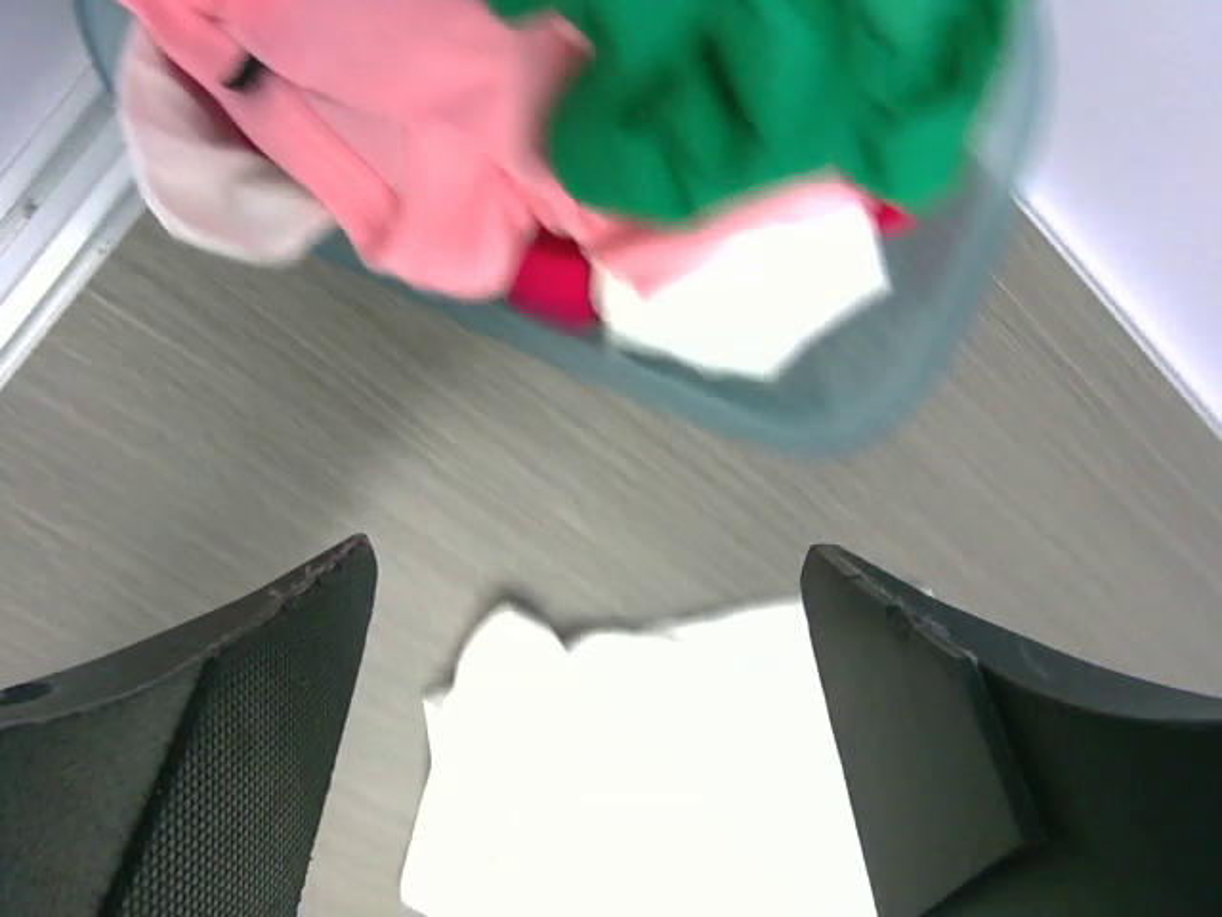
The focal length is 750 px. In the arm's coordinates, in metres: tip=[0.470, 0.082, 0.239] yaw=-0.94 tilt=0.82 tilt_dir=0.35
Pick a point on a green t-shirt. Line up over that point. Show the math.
Green t-shirt: at (764, 96)
Spot straight below the gripper: (464, 458)
Error right in the picture ≈ 0.063 m
Error up in the picture ≈ 0.114 m
Picture right, in the arm's axes = (cos(yaw), sin(yaw)) = (cos(-0.94), sin(-0.94)) = (0.590, -0.808)
Picture up, in the arm's axes = (-sin(yaw), cos(yaw)) = (0.808, 0.590)
Move = error right · picture right + error up · picture up = 0.063 · (0.590, -0.808) + 0.114 · (0.808, 0.590) = (0.129, 0.016) m
New position = tip + move = (0.470, 0.082) + (0.129, 0.016) = (0.599, 0.098) m
Distance to move = √(0.129² + 0.016²) = 0.130 m
Lined up to begin with (within 0.02 m)? 0.130 ≥ 0.02, so no
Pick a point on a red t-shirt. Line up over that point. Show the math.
Red t-shirt: at (554, 287)
Spot straight below the gripper: (464, 458)
Error right in the picture ≈ 0.033 m
Error up in the picture ≈ 0.075 m
Picture right, in the arm's axes = (cos(yaw), sin(yaw)) = (cos(-0.94), sin(-0.94)) = (0.590, -0.808)
Picture up, in the arm's axes = (-sin(yaw), cos(yaw)) = (0.808, 0.590)
Move = error right · picture right + error up · picture up = 0.033 · (0.590, -0.808) + 0.075 · (0.808, 0.590) = (0.080, 0.018) m
New position = tip + move = (0.470, 0.082) + (0.080, 0.018) = (0.550, 0.100) m
Distance to move = √(0.080² + 0.018²) = 0.082 m
Lined up to begin with (within 0.02 m)? 0.082 ≥ 0.02, so no
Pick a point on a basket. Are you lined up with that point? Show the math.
Basket: at (898, 383)
Spot straight below the gripper: (464, 458)
Error right in the picture ≈ 0.246 m
Error up in the picture ≈ 0.038 m
Picture right, in the arm's axes = (cos(yaw), sin(yaw)) = (cos(-0.94), sin(-0.94)) = (0.590, -0.808)
Picture up, in the arm's axes = (-sin(yaw), cos(yaw)) = (0.808, 0.590)
Move = error right · picture right + error up · picture up = 0.246 · (0.590, -0.808) + 0.038 · (0.808, 0.590) = (0.176, -0.176) m
New position = tip + move = (0.470, 0.082) + (0.176, -0.176) = (0.646, -0.094) m
Distance to move = √(0.176² + (-0.176)²) = 0.249 m
Lined up (within 0.02 m)? 0.249 ≥ 0.02, so no
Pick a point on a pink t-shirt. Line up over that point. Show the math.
Pink t-shirt: at (382, 115)
Spot straight below the gripper: (464, 458)
Error right in the picture ≈ -0.037 m
Error up in the picture ≈ 0.120 m
Picture right, in the arm's axes = (cos(yaw), sin(yaw)) = (cos(-0.94), sin(-0.94)) = (0.590, -0.808)
Picture up, in the arm's axes = (-sin(yaw), cos(yaw)) = (0.808, 0.590)
Move = error right · picture right + error up · picture up = -0.037 · (0.590, -0.808) + 0.120 · (0.808, 0.590) = (0.075, 0.101) m
New position = tip + move = (0.470, 0.082) + (0.075, 0.101) = (0.545, 0.183) m
Distance to move = √(0.075² + 0.101²) = 0.126 m
Lined up to begin with (within 0.02 m)? 0.126 ≥ 0.02, so no
